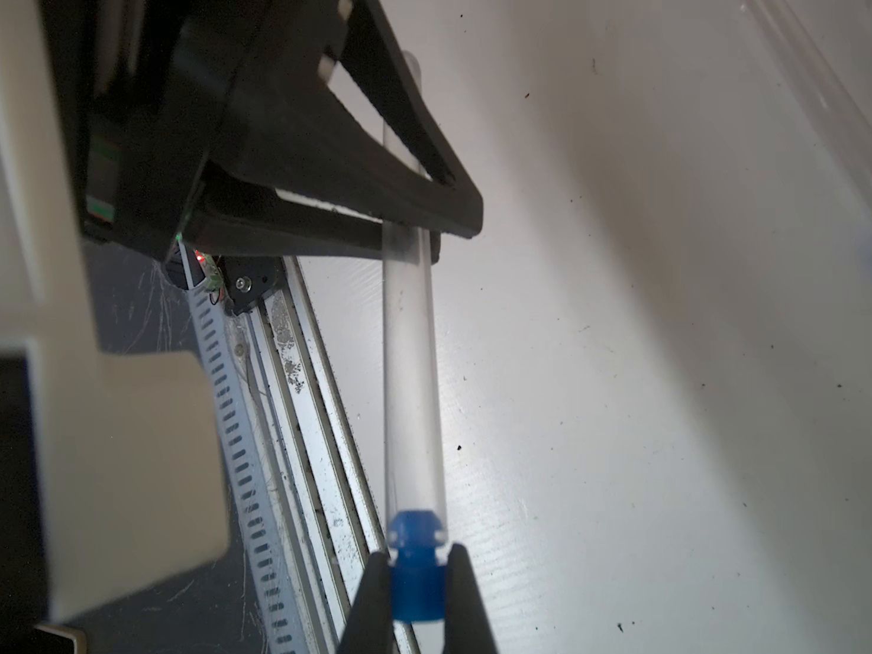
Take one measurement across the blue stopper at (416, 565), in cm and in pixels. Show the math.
Real span ~ 1.1 cm
Edges: (393, 566), (443, 565)
Apparent span = sqrt((443 - 393)**2 + (566 - 565)**2) = 50 px
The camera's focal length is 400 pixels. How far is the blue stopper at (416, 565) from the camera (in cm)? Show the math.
Distance = focal length * real span / apparent span = 400 * 1.1 / 50 = 8.8 cm
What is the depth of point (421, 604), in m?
0.085
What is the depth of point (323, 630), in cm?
30.2
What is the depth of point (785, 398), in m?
0.199
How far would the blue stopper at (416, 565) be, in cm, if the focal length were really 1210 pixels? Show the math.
Distance = focal length * real span / apparent span = 1210 * 1.1 / 50 = 26.6 cm
